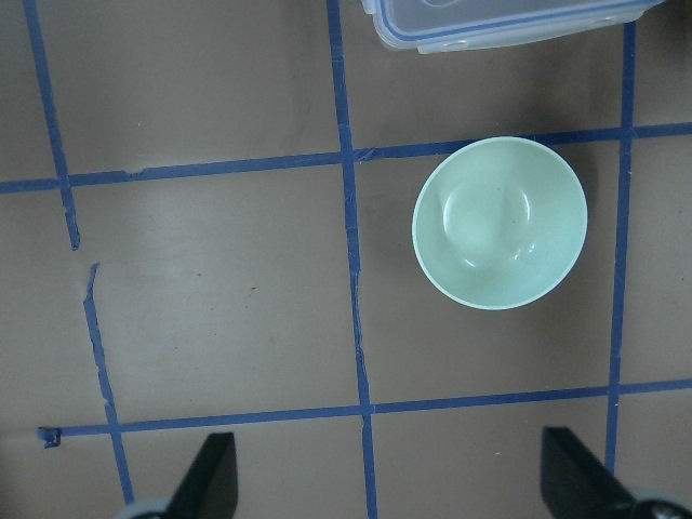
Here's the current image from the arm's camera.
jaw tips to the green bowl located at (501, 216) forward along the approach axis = 289 millimeters.
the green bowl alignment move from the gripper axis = Right 121 millimeters and up 64 millimeters.
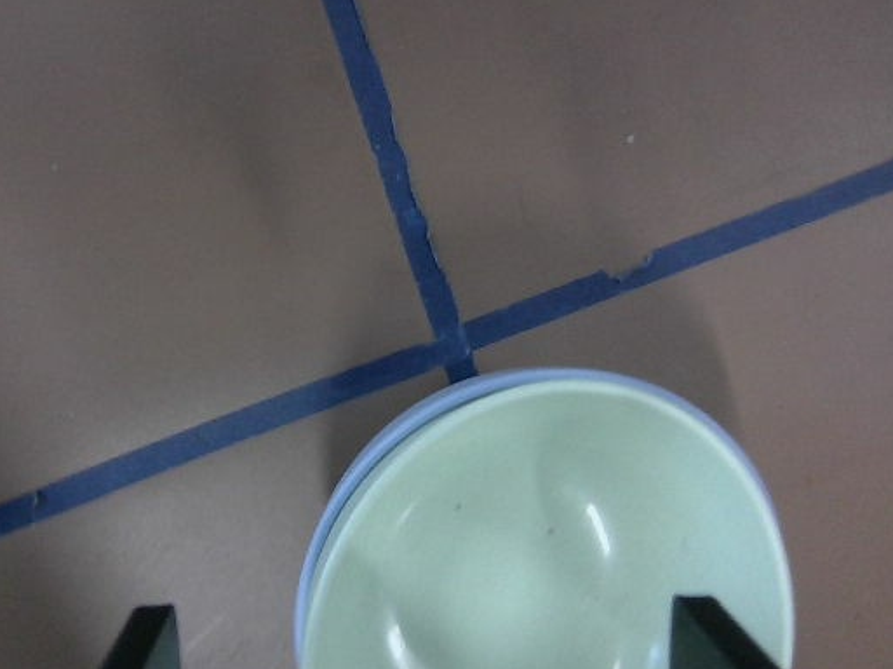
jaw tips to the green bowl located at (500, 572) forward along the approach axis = 104 millimeters.
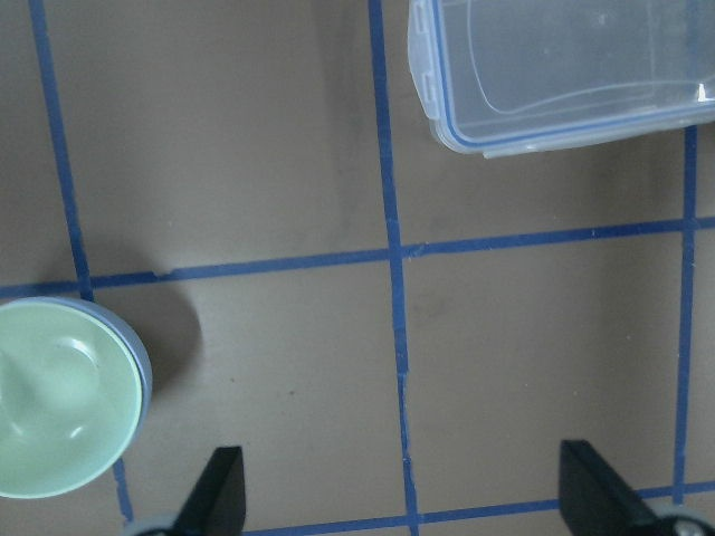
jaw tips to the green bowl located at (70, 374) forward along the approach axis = 251 millimeters.
